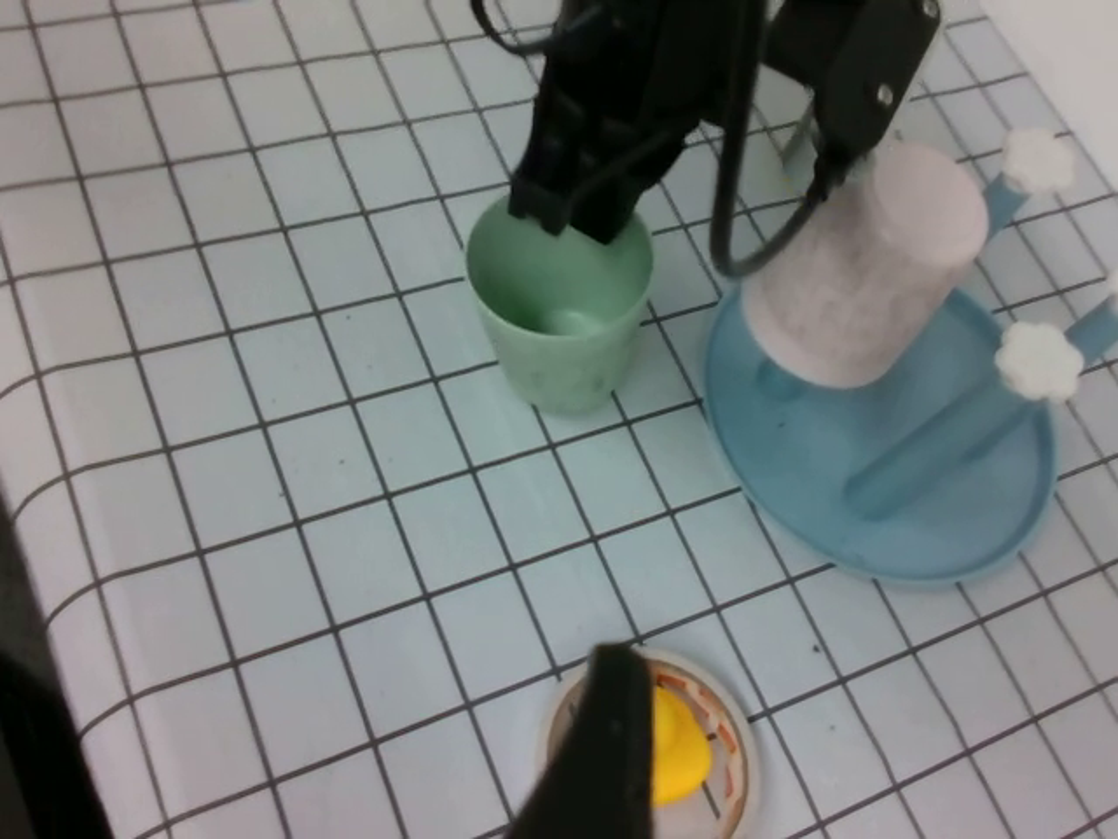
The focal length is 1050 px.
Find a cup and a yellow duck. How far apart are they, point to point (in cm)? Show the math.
Cup: at (561, 298), depth ≈ 48.8 cm
Yellow duck: at (682, 750), depth ≈ 40.5 cm
Offset in the image plane ≈ 19.0 cm
Depth offset = 48.8 − 40.5 = 8.3 cm
Distance = √(offset in the image plane² + depth offset²) = √(19.0² + 8.3²) = 20.7 cm
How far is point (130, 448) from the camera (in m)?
0.45
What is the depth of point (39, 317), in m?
0.46
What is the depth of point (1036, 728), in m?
0.47
